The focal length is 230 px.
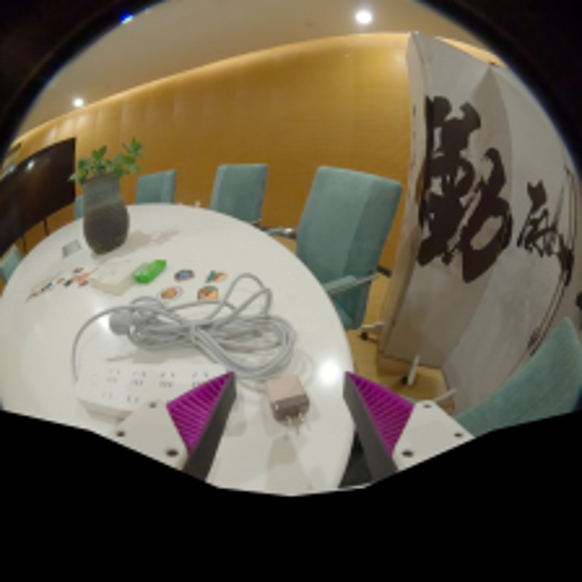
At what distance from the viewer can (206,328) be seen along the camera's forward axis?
11.65 inches

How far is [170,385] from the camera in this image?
213 mm

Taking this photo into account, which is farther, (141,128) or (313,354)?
(141,128)

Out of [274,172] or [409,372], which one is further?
[274,172]

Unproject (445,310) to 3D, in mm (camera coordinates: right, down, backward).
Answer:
(741, 98, -906)

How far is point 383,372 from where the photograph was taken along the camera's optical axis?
3.829 ft

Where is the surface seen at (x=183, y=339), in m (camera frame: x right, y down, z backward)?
(-0.154, 0.069, -0.293)

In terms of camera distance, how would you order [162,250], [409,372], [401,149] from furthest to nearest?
[401,149] → [409,372] → [162,250]

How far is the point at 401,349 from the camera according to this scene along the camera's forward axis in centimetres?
112.2

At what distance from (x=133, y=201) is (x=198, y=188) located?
3.945 feet

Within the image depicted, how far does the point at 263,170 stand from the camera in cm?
121.8

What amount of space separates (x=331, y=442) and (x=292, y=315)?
0.734ft

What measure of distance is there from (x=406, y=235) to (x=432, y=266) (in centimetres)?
25.7

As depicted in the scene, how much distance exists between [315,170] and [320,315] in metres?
2.33

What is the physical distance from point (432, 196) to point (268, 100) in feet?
8.35

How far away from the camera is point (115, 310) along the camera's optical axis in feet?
0.83

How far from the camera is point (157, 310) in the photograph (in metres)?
0.28

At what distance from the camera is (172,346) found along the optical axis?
293 millimetres

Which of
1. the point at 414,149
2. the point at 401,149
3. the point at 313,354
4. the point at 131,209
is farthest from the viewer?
the point at 401,149

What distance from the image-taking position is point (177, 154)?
8.488 feet

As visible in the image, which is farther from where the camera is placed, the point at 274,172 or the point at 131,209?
the point at 274,172

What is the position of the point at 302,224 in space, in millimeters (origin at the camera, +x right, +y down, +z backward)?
(56, -323, -1093)

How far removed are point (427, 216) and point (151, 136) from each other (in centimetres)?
368.7
